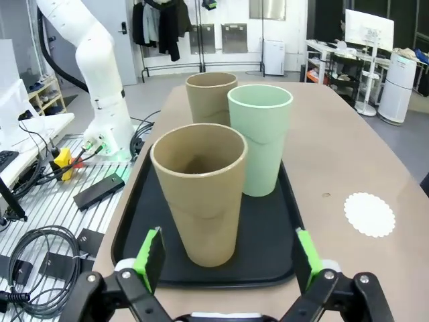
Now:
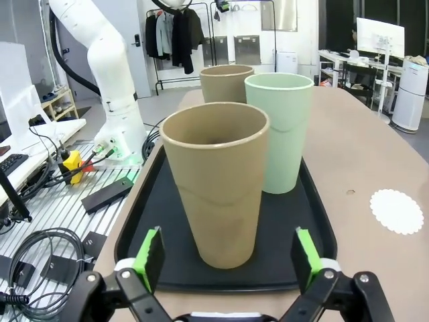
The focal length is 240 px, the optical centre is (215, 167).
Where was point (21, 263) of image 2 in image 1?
[19, 261]
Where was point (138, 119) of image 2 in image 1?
[126, 115]
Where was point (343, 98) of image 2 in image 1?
[326, 97]
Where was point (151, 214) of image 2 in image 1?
[142, 214]
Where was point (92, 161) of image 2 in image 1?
[82, 158]
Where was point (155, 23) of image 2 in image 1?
[142, 10]
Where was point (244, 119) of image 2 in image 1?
[226, 139]
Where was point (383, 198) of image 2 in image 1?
[357, 202]
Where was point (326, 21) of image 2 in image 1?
[315, 11]
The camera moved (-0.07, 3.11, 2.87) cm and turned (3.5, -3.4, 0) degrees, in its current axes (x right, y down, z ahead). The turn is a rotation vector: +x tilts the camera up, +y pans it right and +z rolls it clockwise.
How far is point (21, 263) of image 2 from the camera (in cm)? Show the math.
Match in image 1: (19, 261)
Lens distortion: too large to triangulate
Depth by eye ≈ 39.3 cm
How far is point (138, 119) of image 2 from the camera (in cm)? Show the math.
Match in image 1: (126, 115)
Lens distortion: too large to triangulate
Depth by eye ≈ 73.1 cm
